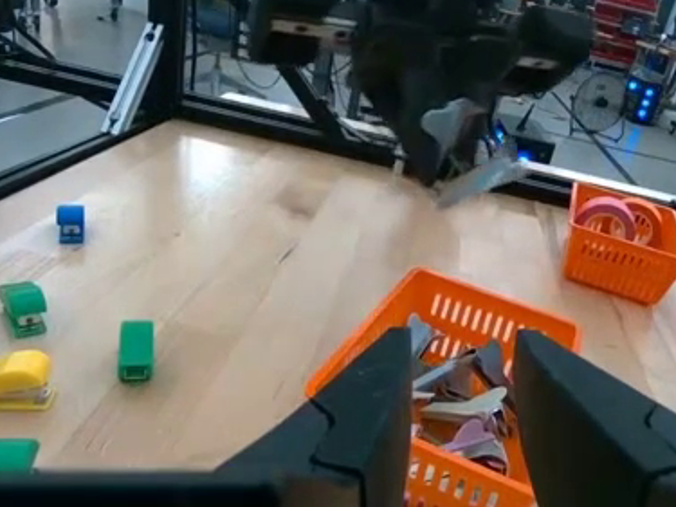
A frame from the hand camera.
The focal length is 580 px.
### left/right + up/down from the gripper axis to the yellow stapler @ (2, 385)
203 mm left, then 95 mm down

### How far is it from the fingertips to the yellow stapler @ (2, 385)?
~262 mm

